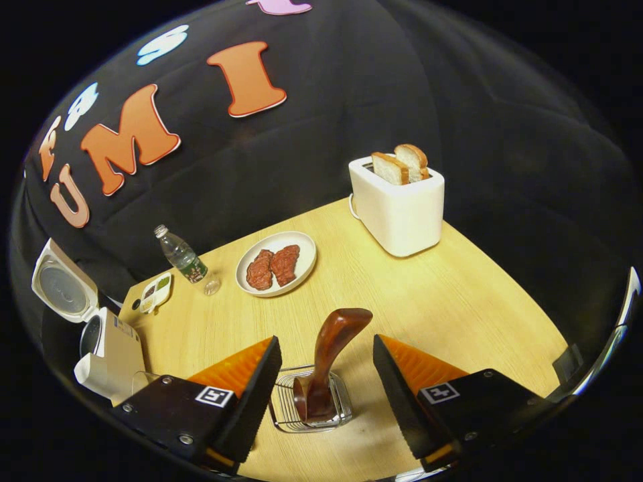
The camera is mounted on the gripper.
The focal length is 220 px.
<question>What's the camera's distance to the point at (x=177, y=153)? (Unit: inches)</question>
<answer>About 18.0 inches</answer>
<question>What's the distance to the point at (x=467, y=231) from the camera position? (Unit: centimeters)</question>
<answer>About 71.0 centimeters</answer>
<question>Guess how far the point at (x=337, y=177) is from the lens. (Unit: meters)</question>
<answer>About 0.661 meters</answer>
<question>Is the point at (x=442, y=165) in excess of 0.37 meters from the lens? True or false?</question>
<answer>True</answer>
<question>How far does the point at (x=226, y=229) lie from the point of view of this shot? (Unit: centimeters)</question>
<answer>About 65.9 centimeters</answer>
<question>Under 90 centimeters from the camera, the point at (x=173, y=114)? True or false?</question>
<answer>True</answer>
